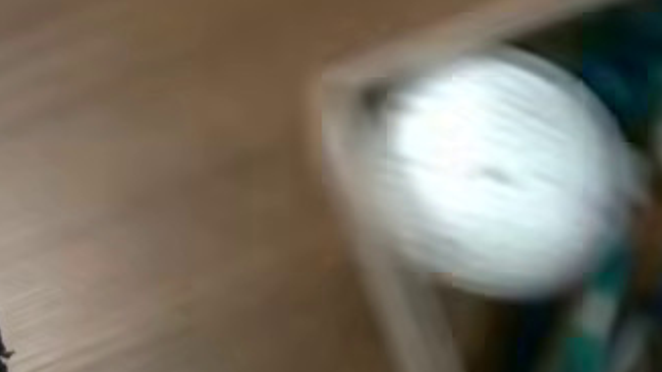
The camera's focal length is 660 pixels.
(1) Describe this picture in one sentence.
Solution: A very blurry view shows a round white object inside the corner of what looks like an open box, next to a plain brown surface.
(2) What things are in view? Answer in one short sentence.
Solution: There is a brown surface, a pale box-like edge, a round white object and some blurry teal and dark blue items.
(3) I'm checking: the surface at (60, 108) further than 400 mm from the camera?
Solution: No
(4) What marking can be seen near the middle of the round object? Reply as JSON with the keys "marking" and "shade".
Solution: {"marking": "small blurry spot", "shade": "grey"}
